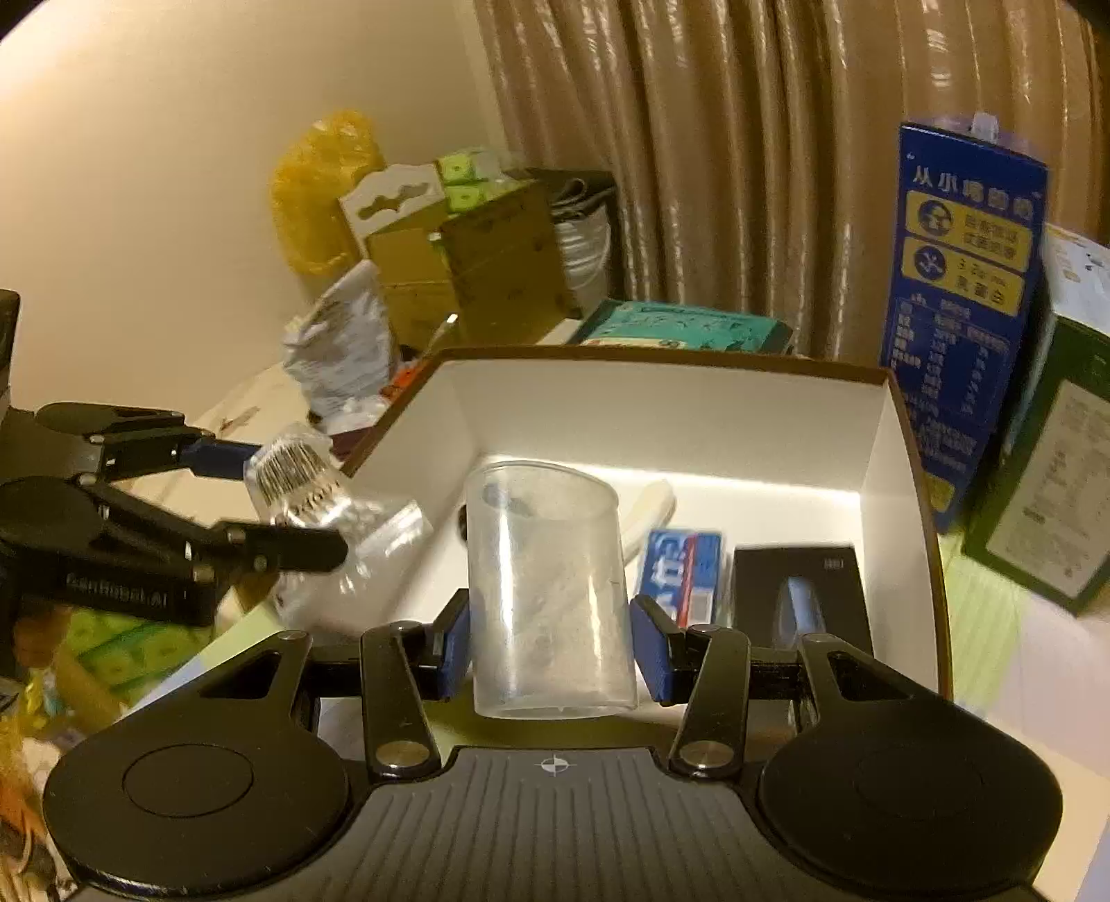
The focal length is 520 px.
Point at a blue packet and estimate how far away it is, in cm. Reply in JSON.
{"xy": [677, 566], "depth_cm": 30.9}
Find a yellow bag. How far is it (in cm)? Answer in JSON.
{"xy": [320, 188], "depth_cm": 109.7}
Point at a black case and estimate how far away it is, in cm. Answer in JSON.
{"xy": [798, 590], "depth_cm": 26.1}
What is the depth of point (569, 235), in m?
1.253
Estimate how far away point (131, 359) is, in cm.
107.7
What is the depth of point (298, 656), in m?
0.078
